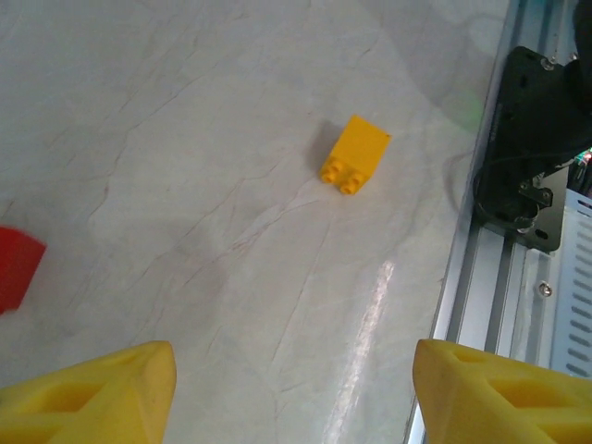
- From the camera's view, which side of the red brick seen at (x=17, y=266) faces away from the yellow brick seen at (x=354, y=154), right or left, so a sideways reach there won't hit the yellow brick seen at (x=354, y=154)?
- left
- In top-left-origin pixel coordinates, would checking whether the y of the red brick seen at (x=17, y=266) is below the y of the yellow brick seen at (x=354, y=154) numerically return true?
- no
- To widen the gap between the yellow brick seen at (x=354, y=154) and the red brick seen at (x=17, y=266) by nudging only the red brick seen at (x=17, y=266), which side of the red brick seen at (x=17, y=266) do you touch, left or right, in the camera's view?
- right
